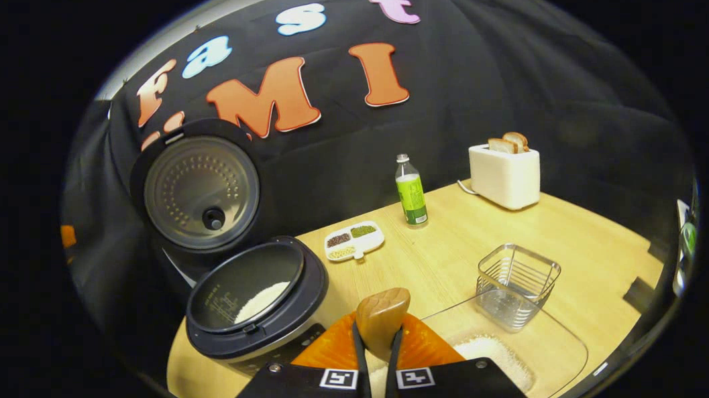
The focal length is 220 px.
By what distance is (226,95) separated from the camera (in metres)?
0.561

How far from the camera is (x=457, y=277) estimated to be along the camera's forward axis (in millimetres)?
344

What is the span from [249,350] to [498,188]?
2.038ft

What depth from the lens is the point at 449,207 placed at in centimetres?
63.1

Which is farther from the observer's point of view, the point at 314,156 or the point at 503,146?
the point at 314,156

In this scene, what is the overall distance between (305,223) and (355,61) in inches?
27.33

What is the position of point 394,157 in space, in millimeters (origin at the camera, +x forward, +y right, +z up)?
(746, 140, 173)

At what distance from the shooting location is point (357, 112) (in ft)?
2.210

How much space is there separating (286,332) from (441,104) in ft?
2.812

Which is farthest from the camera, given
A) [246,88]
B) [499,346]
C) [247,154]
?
[246,88]

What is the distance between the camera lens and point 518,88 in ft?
1.933

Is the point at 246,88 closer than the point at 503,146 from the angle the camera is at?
No

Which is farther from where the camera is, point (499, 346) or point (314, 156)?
point (314, 156)

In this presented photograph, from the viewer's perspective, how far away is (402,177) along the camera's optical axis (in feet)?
1.688

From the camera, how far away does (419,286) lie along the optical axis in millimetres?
357

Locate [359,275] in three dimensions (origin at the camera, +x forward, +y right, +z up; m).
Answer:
(0.449, 0.008, -0.192)

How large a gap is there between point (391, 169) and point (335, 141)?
23.0 centimetres

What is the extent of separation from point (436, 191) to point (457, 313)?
59.5cm

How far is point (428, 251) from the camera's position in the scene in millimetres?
457

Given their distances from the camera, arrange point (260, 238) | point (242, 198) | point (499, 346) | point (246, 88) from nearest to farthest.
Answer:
point (499, 346) < point (242, 198) < point (260, 238) < point (246, 88)

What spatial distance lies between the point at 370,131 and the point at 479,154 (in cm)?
36.8

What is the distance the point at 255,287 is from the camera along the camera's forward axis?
342 mm

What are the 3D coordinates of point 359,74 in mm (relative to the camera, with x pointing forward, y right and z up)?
(623, 6, 490)
